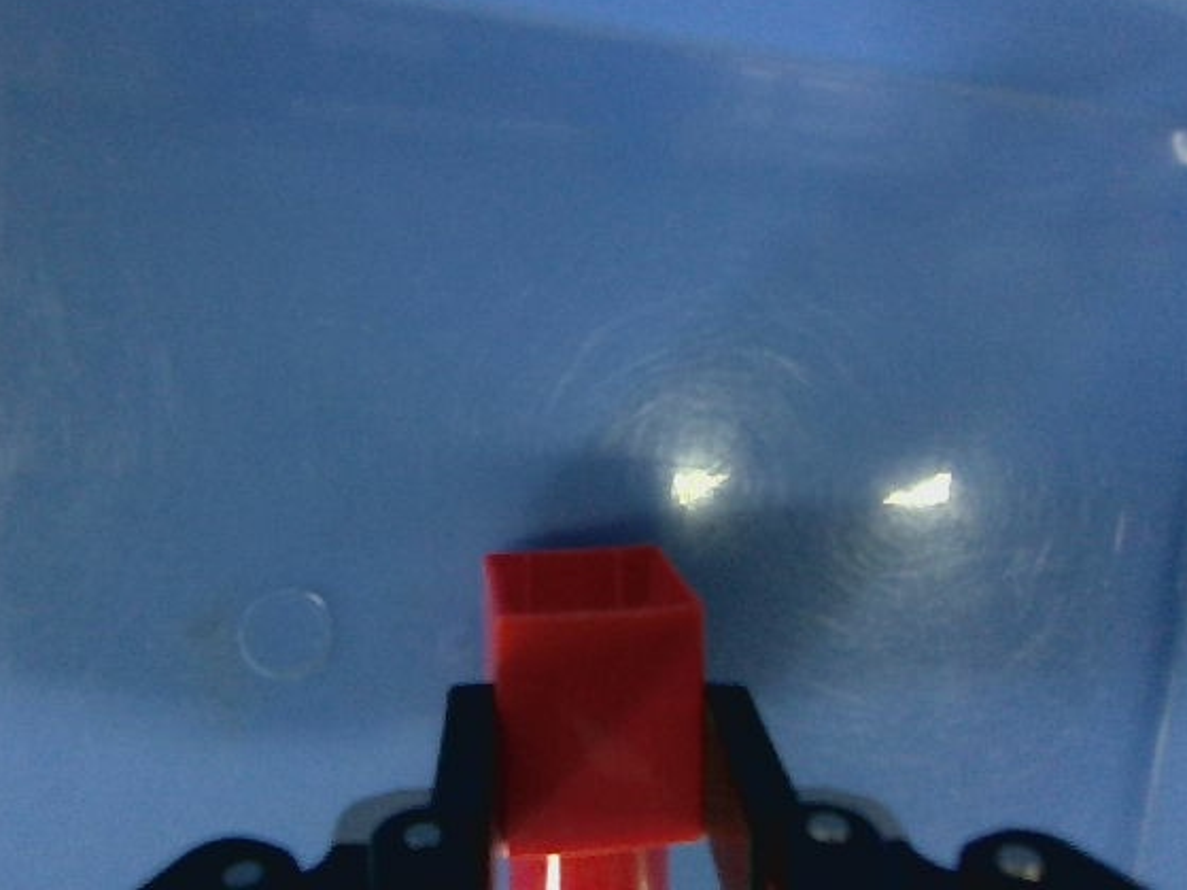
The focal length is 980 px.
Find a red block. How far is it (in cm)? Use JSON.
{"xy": [595, 629], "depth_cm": 14.4}
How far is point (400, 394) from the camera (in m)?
0.17
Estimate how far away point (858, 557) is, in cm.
18.5
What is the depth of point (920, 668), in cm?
18.9
